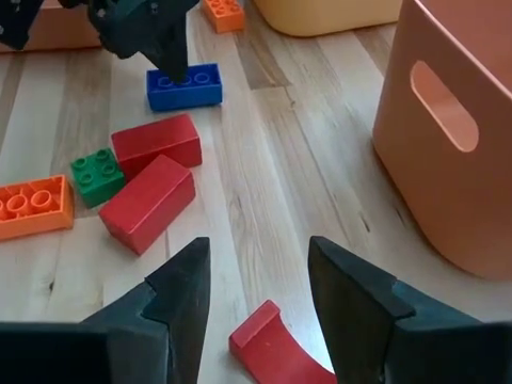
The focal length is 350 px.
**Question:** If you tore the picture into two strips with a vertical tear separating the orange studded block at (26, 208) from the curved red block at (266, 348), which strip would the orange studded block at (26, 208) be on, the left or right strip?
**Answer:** left

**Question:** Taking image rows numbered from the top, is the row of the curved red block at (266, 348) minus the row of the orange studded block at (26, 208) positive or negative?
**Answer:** positive

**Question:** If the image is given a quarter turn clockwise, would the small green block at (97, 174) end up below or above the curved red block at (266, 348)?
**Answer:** above

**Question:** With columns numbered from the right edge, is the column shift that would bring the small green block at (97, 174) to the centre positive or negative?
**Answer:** negative

